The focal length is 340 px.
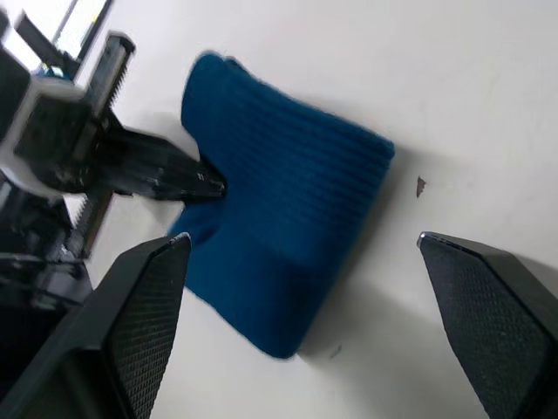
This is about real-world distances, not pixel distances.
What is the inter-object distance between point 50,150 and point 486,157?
0.605ft

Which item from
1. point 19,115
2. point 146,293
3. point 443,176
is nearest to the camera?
point 146,293

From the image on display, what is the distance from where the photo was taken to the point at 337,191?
113 mm

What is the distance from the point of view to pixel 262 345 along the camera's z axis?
12.1 cm

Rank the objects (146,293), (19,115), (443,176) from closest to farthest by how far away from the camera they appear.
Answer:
(146,293) < (443,176) < (19,115)

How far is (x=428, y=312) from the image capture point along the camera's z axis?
10.1cm

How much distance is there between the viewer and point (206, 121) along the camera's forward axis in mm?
152

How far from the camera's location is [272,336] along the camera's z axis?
12.0cm

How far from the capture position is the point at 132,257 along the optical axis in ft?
0.249

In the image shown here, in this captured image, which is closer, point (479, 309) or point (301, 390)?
point (479, 309)

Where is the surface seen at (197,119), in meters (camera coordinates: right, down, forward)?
(-0.036, -0.040, 0.155)

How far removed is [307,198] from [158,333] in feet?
0.210

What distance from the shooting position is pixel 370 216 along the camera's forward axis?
12.2 cm

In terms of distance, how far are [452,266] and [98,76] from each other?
0.580 feet

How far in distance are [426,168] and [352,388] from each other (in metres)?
0.076

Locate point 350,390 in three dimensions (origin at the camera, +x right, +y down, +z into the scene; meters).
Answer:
(0.023, 0.059, 0.109)

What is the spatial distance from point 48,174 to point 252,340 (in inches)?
5.28

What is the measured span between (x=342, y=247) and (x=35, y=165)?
15.0cm

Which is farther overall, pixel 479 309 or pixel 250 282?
pixel 250 282

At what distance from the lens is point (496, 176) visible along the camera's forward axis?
0.332ft

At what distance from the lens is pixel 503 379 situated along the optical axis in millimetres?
66

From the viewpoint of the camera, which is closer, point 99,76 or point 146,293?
point 146,293

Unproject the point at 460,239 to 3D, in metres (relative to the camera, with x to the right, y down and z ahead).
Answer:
(0.047, 0.008, 0.087)
